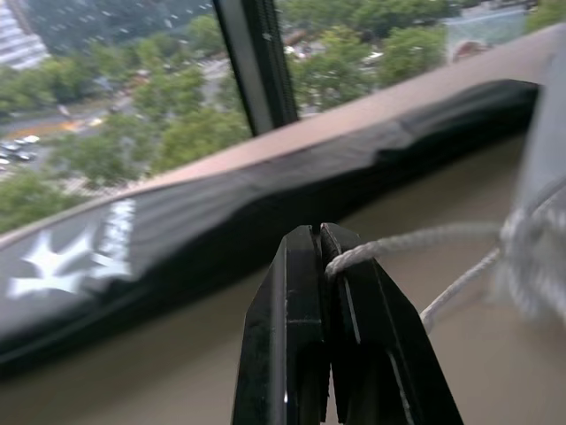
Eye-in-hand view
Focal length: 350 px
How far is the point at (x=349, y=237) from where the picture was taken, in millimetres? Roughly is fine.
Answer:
79
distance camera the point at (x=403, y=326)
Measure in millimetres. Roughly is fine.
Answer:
61
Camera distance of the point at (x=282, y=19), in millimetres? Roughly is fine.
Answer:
787
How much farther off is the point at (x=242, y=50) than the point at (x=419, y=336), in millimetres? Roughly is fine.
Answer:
741
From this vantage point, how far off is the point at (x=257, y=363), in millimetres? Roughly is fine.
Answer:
57
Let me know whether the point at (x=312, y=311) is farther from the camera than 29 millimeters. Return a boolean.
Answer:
True
